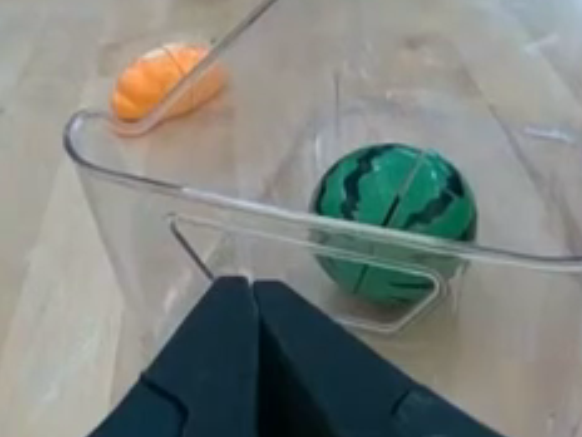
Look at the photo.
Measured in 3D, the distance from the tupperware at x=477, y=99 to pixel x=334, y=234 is 27.8 centimetres.
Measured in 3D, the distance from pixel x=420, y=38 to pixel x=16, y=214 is 28.2 centimetres.
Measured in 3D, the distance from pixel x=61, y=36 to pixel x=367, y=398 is 55.1 centimetres.
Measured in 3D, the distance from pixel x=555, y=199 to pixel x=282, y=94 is 17.2 centimetres.
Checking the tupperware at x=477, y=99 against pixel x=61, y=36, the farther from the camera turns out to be pixel x=61, y=36.
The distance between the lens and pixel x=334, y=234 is 21.8 centimetres.
